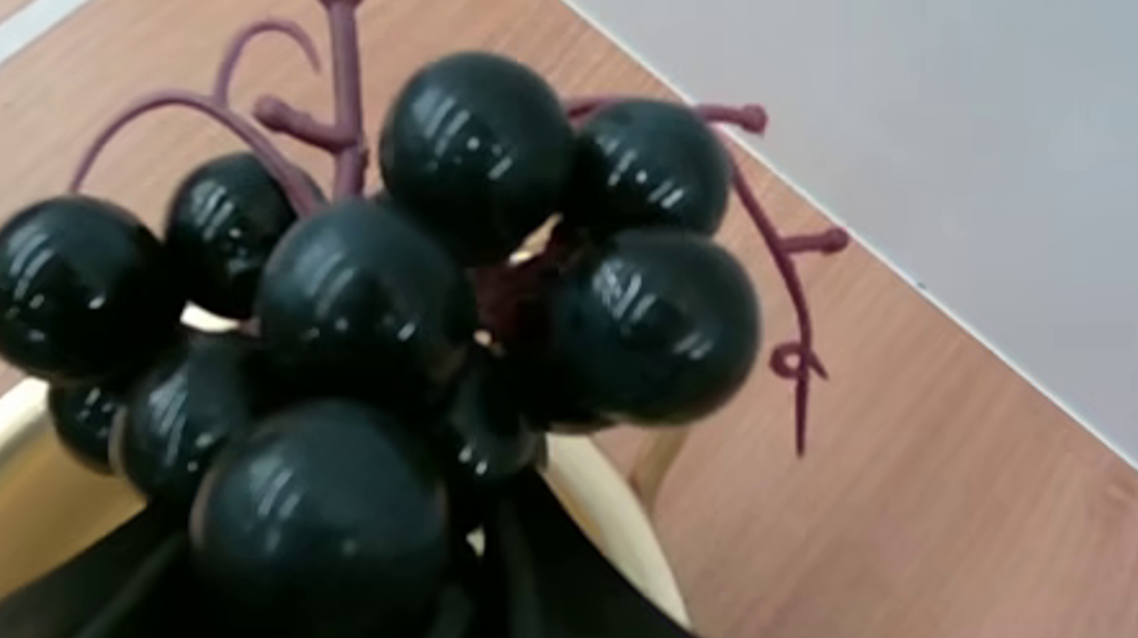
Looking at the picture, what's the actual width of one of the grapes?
2 centimeters
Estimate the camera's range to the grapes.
10 centimeters
